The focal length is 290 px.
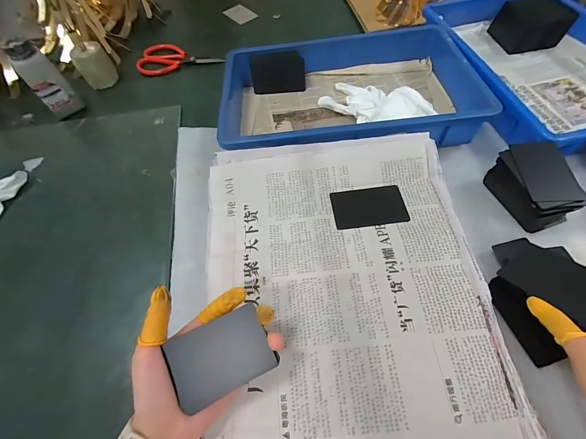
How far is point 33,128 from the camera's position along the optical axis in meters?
0.498

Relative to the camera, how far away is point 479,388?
0.820ft

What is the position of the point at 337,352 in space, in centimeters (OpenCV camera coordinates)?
(4.1, 12.3, 26.8)

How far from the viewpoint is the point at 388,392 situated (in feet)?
0.827

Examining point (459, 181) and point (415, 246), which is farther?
point (459, 181)

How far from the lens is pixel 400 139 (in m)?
0.369

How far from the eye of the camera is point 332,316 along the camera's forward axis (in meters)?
0.283

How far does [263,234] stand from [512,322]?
283 millimetres

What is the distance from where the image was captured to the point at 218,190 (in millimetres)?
363

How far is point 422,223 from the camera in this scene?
1.083 feet

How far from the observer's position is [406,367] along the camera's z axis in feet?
0.851

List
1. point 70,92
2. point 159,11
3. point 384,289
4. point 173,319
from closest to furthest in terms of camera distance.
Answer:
1. point 384,289
2. point 173,319
3. point 70,92
4. point 159,11

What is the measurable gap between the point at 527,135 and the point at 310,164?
29.5cm

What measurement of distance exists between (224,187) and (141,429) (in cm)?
24.8

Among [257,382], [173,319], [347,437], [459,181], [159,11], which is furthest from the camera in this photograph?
[159,11]

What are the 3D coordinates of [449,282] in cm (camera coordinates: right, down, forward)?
(16.0, 6.4, 29.6)

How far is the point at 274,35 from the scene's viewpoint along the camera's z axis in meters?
0.616

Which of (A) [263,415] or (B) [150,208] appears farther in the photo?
(B) [150,208]

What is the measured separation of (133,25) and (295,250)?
0.677 meters

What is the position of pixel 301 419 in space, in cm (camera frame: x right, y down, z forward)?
(0.7, 17.0, 24.7)

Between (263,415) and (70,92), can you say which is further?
(70,92)

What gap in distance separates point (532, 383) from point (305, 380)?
0.224m

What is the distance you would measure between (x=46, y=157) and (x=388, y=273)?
0.556 meters
